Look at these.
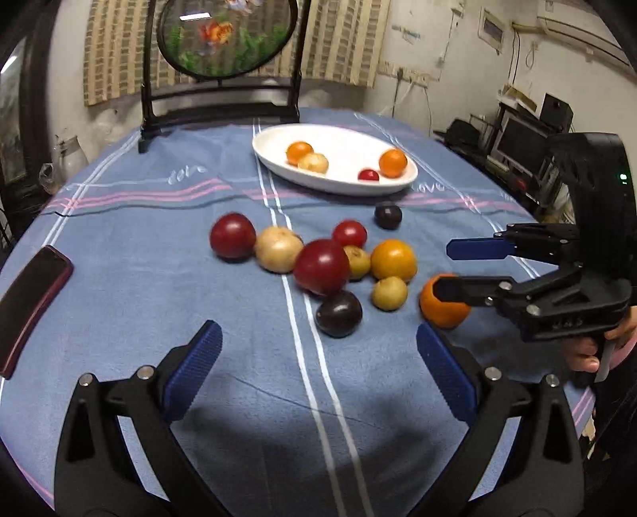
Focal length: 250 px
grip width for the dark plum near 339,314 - 2.9 centimeters
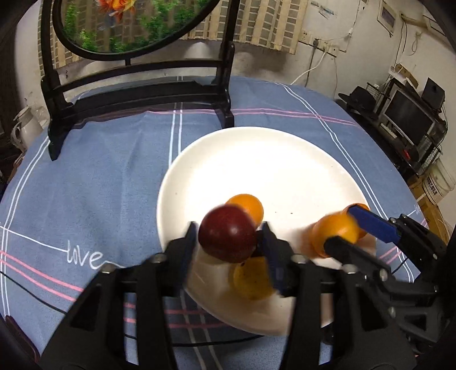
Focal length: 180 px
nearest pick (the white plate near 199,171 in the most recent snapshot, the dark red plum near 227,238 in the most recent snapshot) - the dark red plum
